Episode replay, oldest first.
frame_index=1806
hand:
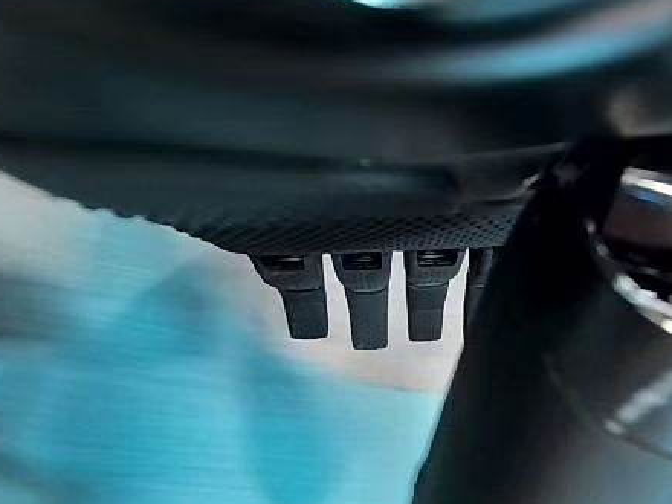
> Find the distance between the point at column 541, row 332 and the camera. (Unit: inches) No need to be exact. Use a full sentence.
The point at column 541, row 332 is at a depth of 2 inches.
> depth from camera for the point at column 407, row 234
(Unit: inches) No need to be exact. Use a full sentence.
Relative to the camera, the point at column 407, row 234 sits at a depth of 3 inches.
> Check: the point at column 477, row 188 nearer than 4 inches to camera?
Yep
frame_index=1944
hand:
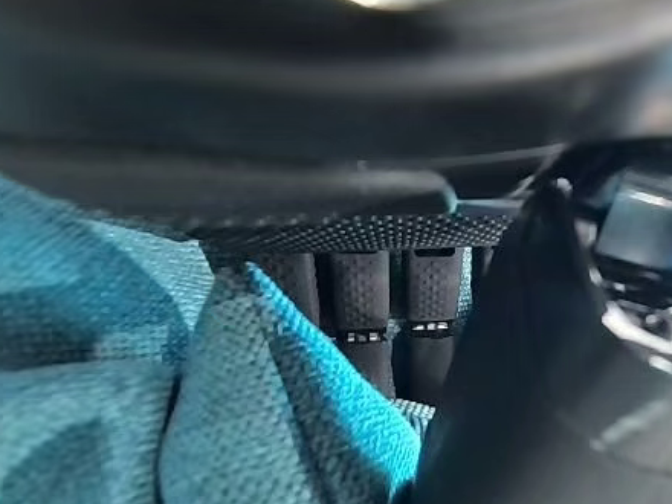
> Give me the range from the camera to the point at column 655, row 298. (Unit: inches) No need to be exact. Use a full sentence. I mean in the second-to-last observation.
Along the camera's viewing axis, the point at column 655, row 298 is 2 inches out.
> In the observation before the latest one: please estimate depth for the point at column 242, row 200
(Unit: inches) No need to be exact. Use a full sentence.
The picture puts the point at column 242, row 200 at a depth of 3 inches.
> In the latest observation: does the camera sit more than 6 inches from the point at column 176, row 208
Nope
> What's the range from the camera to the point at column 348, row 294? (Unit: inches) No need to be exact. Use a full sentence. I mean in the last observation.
Along the camera's viewing axis, the point at column 348, row 294 is 5 inches out.
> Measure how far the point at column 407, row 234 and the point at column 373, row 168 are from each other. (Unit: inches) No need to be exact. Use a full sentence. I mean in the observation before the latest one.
From the point at column 407, row 234 to the point at column 373, row 168 it is 1 inch.
